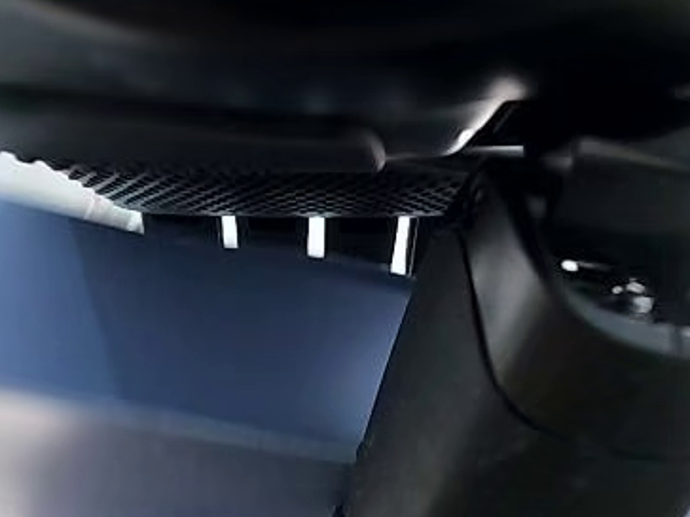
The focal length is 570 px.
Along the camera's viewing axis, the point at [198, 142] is 0.063 m out.
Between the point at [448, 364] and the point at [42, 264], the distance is 0.072 m.
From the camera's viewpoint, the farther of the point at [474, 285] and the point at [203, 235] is the point at [203, 235].
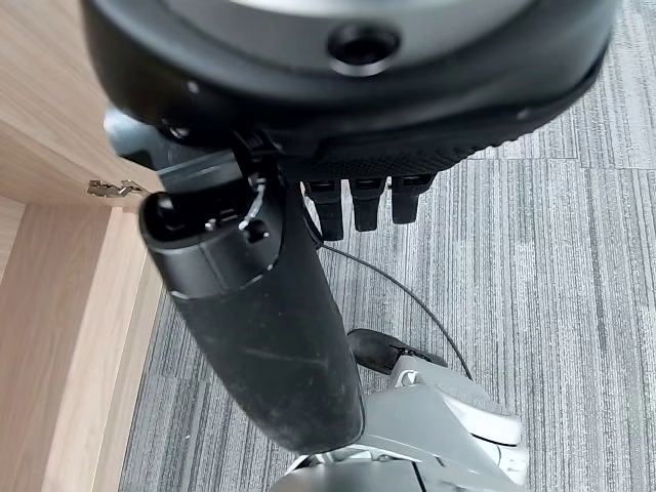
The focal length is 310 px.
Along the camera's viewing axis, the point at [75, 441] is 0.532 m out.
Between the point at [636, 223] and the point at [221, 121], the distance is 0.775 m.
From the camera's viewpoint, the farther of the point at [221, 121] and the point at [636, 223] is the point at [636, 223].
